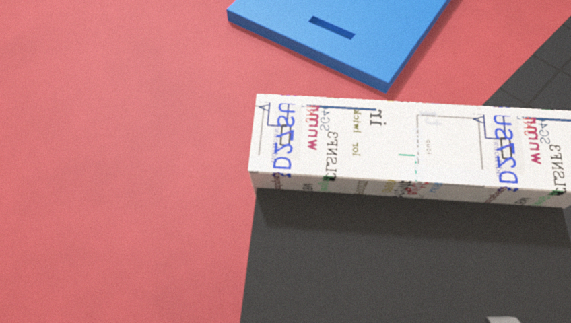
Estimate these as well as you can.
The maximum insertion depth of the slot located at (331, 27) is 0.2 in.
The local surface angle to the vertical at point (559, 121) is 80 deg.
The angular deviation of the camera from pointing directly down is 32 deg.
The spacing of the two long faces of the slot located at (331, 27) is 0.3 in.
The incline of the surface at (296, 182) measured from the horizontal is 80 deg.
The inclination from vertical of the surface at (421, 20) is 90 deg.
